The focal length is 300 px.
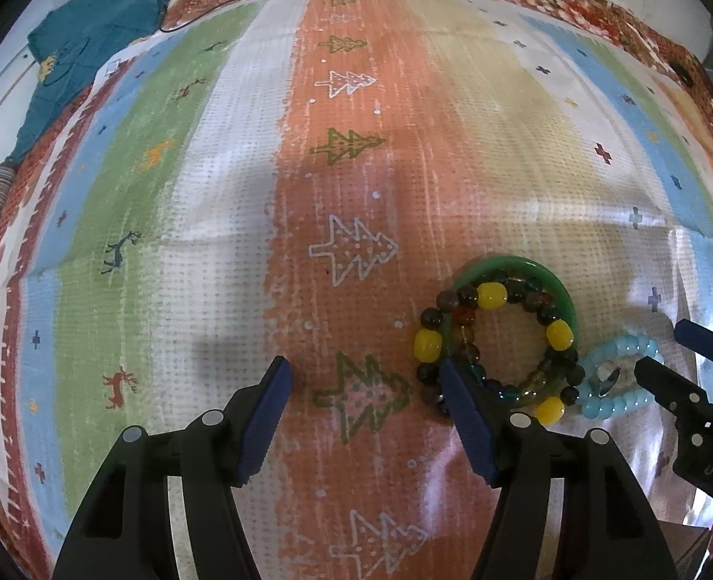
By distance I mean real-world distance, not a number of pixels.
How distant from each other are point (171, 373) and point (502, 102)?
0.871 feet

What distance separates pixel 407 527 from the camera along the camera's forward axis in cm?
9.3

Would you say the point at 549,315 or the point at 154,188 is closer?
the point at 549,315

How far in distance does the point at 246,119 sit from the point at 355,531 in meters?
0.237

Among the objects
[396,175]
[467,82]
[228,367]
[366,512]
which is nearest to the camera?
[366,512]

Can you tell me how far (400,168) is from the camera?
5.77 inches

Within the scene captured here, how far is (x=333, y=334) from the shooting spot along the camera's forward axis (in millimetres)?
124

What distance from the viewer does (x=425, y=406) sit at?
0.114 metres

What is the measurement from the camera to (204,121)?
166 mm

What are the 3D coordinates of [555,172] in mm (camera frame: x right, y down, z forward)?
(122, -72, 140)

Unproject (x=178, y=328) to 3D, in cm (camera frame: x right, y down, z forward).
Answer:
(-8.7, 1.9, 12.4)

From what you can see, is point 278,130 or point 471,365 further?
point 278,130

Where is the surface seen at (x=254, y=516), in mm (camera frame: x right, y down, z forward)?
(-45, 98, 94)

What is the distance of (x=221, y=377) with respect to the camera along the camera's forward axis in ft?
0.385

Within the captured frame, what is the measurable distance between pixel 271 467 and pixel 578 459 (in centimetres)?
11.3

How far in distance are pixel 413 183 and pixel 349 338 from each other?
84 millimetres

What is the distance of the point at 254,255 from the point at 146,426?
10.7cm

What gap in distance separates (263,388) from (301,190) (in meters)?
0.100

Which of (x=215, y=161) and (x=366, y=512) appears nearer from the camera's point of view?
(x=366, y=512)

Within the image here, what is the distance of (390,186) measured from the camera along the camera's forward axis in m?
0.144

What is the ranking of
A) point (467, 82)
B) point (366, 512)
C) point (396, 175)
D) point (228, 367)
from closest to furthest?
point (366, 512)
point (228, 367)
point (396, 175)
point (467, 82)

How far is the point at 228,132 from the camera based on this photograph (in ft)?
0.525

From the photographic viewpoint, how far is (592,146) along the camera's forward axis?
147 mm
